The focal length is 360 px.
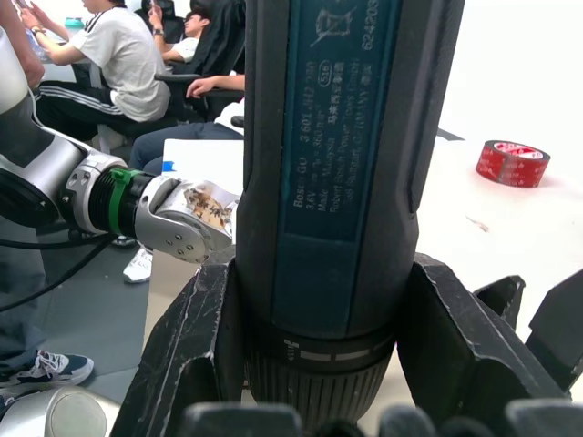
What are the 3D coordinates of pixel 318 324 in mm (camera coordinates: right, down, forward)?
(5, 20, 69)

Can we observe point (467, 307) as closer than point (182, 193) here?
Yes

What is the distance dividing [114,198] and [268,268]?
0.240 meters

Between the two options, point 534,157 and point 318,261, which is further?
point 534,157

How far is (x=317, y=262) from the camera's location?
2.55 inches

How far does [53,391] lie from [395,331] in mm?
347

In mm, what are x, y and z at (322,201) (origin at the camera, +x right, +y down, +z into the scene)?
(5, -3, 61)

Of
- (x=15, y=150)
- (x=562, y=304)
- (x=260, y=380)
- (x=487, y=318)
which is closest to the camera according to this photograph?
(x=487, y=318)

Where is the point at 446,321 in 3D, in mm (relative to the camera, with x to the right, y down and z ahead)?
(27, 18, 62)

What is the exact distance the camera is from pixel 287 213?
6.3 cm

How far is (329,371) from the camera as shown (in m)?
0.074

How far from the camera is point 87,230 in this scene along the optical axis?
11.00 inches

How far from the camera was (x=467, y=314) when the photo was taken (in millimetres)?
62

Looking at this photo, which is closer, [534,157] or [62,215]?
[62,215]

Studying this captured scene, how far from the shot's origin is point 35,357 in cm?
87.3

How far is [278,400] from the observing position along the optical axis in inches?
3.22

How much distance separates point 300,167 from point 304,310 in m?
0.028

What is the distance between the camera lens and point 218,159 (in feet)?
1.920

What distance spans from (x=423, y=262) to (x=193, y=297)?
1.88 inches

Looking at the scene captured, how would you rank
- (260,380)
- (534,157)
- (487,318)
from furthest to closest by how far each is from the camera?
(534,157) → (260,380) → (487,318)

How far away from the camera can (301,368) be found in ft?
0.244

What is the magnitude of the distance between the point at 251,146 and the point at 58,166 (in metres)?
0.259

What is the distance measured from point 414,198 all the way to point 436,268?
0.019m
